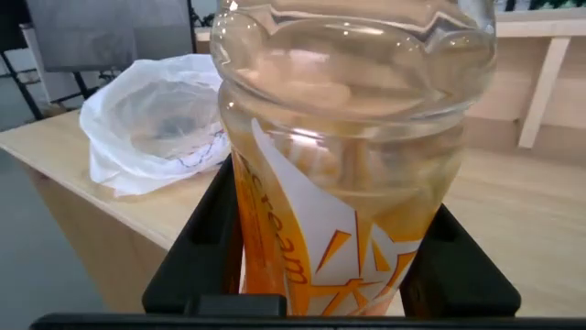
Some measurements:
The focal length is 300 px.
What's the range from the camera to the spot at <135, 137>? 605 mm
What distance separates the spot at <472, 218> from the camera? 344 mm
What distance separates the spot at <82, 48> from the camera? 864 mm
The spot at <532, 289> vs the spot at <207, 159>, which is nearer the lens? the spot at <532, 289>
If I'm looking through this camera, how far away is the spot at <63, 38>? 877 mm
